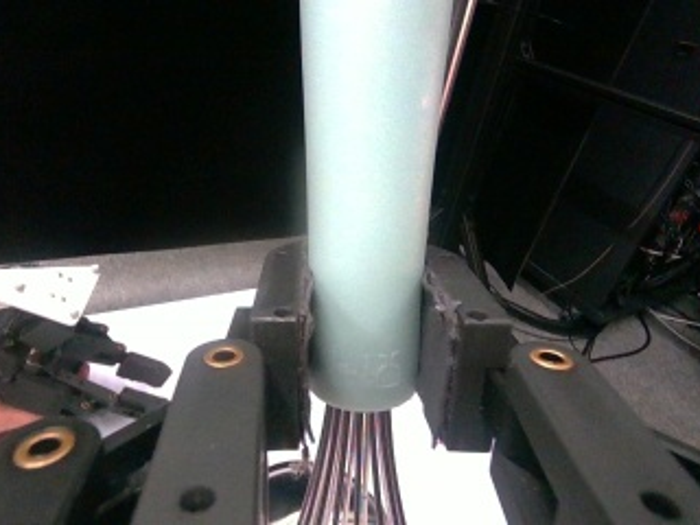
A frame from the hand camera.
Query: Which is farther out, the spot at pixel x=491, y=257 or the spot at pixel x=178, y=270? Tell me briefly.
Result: I'd go with the spot at pixel x=491, y=257.
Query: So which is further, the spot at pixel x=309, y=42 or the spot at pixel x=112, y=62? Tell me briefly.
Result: the spot at pixel x=112, y=62
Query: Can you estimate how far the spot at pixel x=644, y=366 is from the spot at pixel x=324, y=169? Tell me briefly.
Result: Around 182.3 centimetres.
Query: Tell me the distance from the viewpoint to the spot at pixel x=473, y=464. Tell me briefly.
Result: I'd estimate 42.3 centimetres.
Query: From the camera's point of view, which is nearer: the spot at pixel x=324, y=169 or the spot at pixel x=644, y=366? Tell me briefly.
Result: It looks like the spot at pixel x=324, y=169 is nearer.
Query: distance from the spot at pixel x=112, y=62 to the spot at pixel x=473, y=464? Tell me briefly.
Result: 101.9 centimetres or so.
